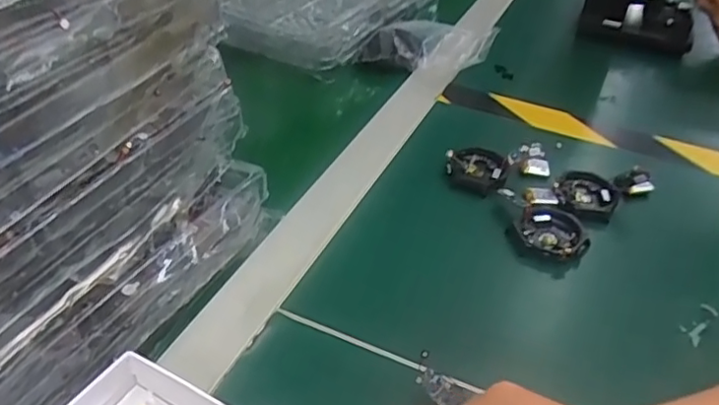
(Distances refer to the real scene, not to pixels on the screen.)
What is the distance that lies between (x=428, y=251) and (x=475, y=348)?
4.09 inches

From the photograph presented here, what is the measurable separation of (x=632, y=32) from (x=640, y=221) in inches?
12.67

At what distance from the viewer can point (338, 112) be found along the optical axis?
64.8 cm

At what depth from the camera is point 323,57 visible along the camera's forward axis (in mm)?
608

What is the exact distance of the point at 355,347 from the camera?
14.34 inches

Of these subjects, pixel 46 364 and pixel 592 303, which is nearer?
pixel 46 364

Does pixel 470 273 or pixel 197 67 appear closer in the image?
pixel 197 67

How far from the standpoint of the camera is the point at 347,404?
0.335 meters

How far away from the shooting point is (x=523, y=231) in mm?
446

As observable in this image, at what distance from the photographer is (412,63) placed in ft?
2.056

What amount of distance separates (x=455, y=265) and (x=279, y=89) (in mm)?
249

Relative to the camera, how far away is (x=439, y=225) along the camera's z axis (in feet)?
1.673

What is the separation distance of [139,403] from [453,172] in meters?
0.285

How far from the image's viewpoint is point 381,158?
0.553m

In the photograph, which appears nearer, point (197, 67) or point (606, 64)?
point (197, 67)

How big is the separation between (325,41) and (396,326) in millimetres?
284

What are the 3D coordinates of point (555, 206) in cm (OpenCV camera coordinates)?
(14.9, 0.3, 46.2)

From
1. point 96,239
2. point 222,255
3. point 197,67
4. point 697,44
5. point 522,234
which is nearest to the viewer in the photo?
point 96,239

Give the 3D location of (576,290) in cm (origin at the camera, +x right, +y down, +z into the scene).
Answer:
(18.0, 7.3, 50.2)

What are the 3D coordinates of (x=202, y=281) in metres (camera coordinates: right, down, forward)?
(-0.097, 0.049, 0.386)

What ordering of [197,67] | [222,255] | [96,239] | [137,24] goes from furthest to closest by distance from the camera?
1. [222,255]
2. [197,67]
3. [96,239]
4. [137,24]

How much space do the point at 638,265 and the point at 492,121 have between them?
0.185m

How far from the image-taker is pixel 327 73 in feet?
2.026
